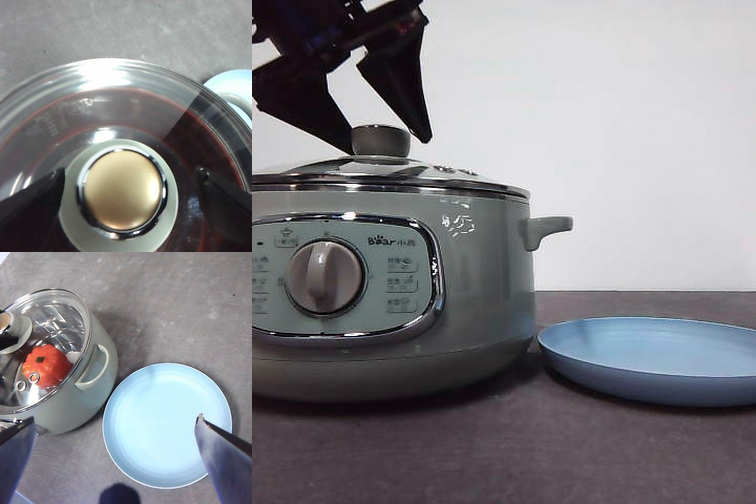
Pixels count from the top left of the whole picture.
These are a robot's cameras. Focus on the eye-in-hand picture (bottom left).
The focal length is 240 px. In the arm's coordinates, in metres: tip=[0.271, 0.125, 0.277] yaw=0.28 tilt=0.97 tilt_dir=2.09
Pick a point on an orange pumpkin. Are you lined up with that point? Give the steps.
Orange pumpkin: pixel (46, 365)
Spot straight below the gripper: (170, 484)
Error right in the image ≈ -0.176 m
Error up in the image ≈ 0.178 m
Image right, in the arm's axes = (cos(yaw), sin(yaw)) = (cos(0.28), sin(0.28)) = (0.961, 0.276)
Image up, in the arm's axes = (-sin(yaw), cos(yaw)) = (-0.276, 0.961)
Move = error right × image right + error up × image up = -0.176 × (0.961, 0.276) + 0.178 × (-0.276, 0.961) = (-0.218, 0.122) m
Target = tip + move = (0.271, 0.125) + (-0.218, 0.122) = (0.053, 0.247) m
Distance to move = √((-0.218)² + 0.122²) = 0.250 m
Lined up (within 0.02 m)? 0.250 ≥ 0.02, so no
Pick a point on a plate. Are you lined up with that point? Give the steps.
Plate: pixel (167, 425)
Spot straight below the gripper: (170, 484)
Error right in the image ≈ 0.006 m
Error up in the image ≈ 0.089 m
Image right, in the arm's axes = (cos(yaw), sin(yaw)) = (cos(0.28), sin(0.28)) = (0.961, 0.276)
Image up, in the arm's axes = (-sin(yaw), cos(yaw)) = (-0.276, 0.961)
Move = error right × image right + error up × image up = 0.006 × (0.961, 0.276) + 0.089 × (-0.276, 0.961) = (-0.019, 0.087) m
Target = tip + move = (0.271, 0.125) + (-0.019, 0.087) = (0.252, 0.212) m
Distance to move = √((-0.019)² + 0.087²) = 0.089 m
Lined up (within 0.02 m)? 0.089 ≥ 0.02, so no
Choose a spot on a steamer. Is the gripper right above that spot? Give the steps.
Steamer: pixel (85, 404)
Spot straight below the gripper: (170, 484)
Error right in the image ≈ -0.115 m
Error up in the image ≈ 0.114 m
Image right, in the arm's axes = (cos(yaw), sin(yaw)) = (cos(0.28), sin(0.28)) = (0.961, 0.276)
Image up, in the arm's axes = (-sin(yaw), cos(yaw)) = (-0.276, 0.961)
Move = error right × image right + error up × image up = -0.115 × (0.961, 0.276) + 0.114 × (-0.276, 0.961) = (-0.142, 0.078) m
Target = tip + move = (0.271, 0.125) + (-0.142, 0.078) = (0.129, 0.203) m
Distance to move = √((-0.142)² + 0.078²) = 0.162 m
Lined up (within 0.02 m)? 0.162 ≥ 0.02, so no
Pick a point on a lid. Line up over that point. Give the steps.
Lid: pixel (56, 314)
Spot straight below the gripper: (170, 484)
Error right in the image ≈ -0.170 m
Error up in the image ≈ 0.292 m
Image right, in the arm's axes = (cos(yaw), sin(yaw)) = (cos(0.28), sin(0.28)) = (0.961, 0.276)
Image up, in the arm's axes = (-sin(yaw), cos(yaw)) = (-0.276, 0.961)
Move = error right × image right + error up × image up = -0.170 × (0.961, 0.276) + 0.292 × (-0.276, 0.961) = (-0.244, 0.234) m
Target = tip + move = (0.271, 0.125) + (-0.244, 0.234) = (0.027, 0.359) m
Distance to move = √((-0.244)² + 0.234²) = 0.338 m
Lined up already (within 0.02 m)? 0.338 ≥ 0.02, so no
